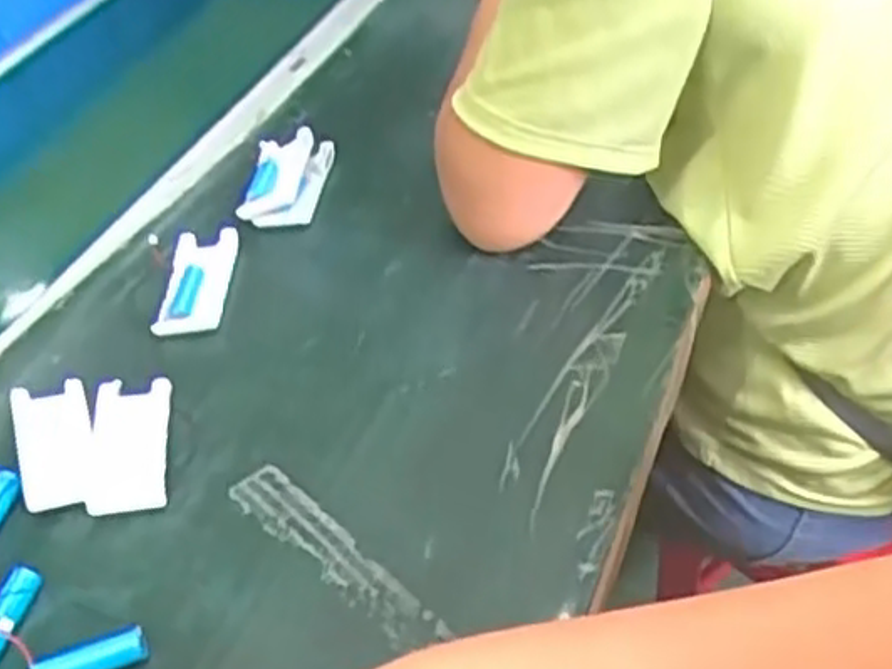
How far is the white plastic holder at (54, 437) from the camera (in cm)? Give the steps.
Edges: (24, 388), (42, 513)
True span: about 7.1 cm
Span in pixels = sqrt((42 - 24)^2 + (513 - 388)^2) = 126 px
Focal length: about 1060 px
Depth = focal length * true span / span in pixels = 1060 * 7.1 / 126 = 59.7 cm
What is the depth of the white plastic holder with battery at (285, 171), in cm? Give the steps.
Edges: (307, 126), (270, 228)
True span: about 8.1 cm
Span in pixels = sqrt((307 - 270)^2 + (228 - 126)^2) = 109 px
Depth = focal length * true span / span in pixels = 1060 * 8.1 / 109 = 78.8 cm
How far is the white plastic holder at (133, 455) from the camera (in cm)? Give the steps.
Edges: (118, 380), (112, 515)
True span: about 7.7 cm
Span in pixels = sqrt((118 - 112)^2 + (515 - 380)^2) = 135 px
Depth = focal length * true span / span in pixels = 1060 * 7.7 / 135 = 60.5 cm
